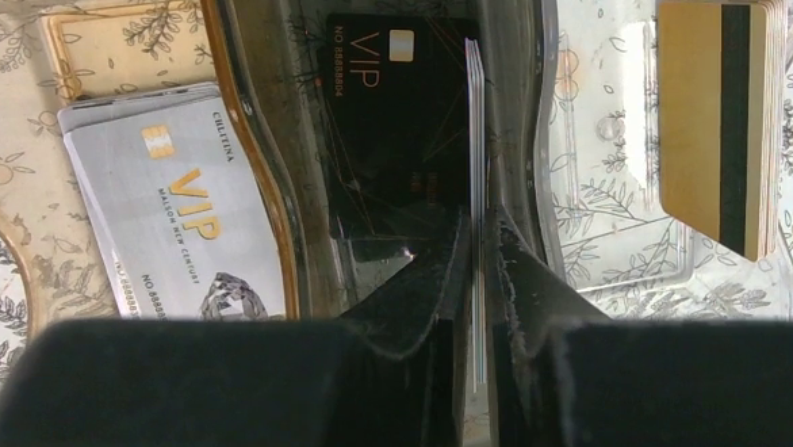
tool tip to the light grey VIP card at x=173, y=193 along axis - 38 mm
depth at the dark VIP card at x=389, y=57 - 206 mm
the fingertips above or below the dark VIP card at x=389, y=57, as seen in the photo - Below
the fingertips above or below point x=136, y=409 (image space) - Above
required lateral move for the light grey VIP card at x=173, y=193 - Left
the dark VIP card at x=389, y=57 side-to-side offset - Left 31 mm
